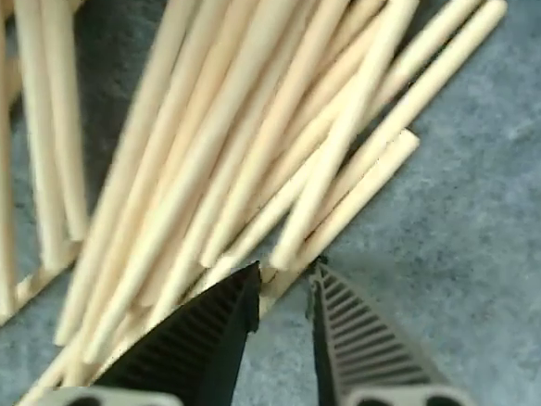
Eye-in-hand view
[request] Check if the surface at (484, 118) is closer to camera than the surface at (503, 274).
[reply] Yes
[request] How far from the camera would you say the surface at (406, 167) is? (Unit: mm) A rough figure will do.
[reply] ~110 mm
[request] Of the surface at (489, 272) and the surface at (201, 28), which one is farther from the camera?
[reply] The surface at (489, 272)
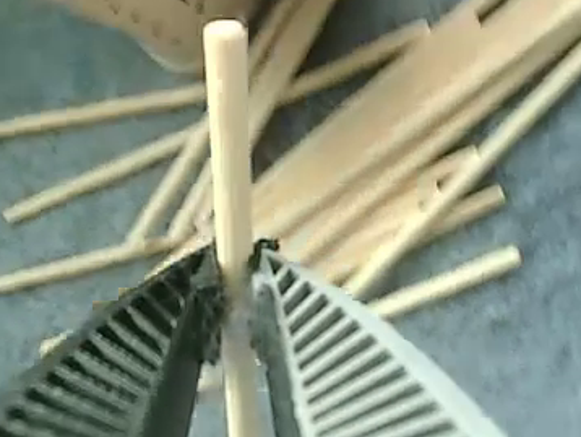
[request] How far from the camera would you say the surface at (510, 304) is? (Unit: mm) A rough figure will do.
[reply] ~266 mm
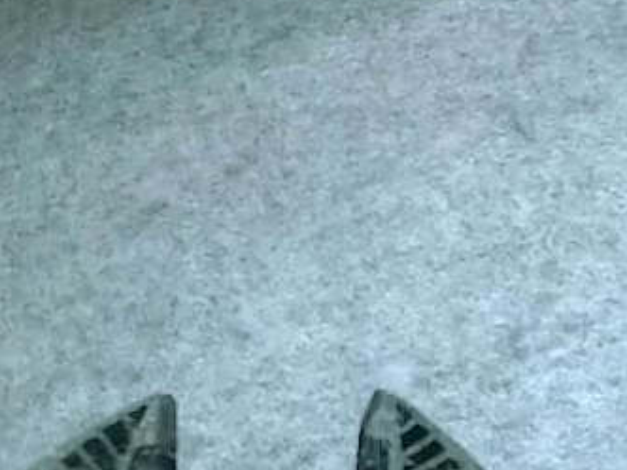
[request] How far from the camera would you say the surface at (463, 236) is? (Unit: mm) A rough figure will do.
[reply] ~264 mm
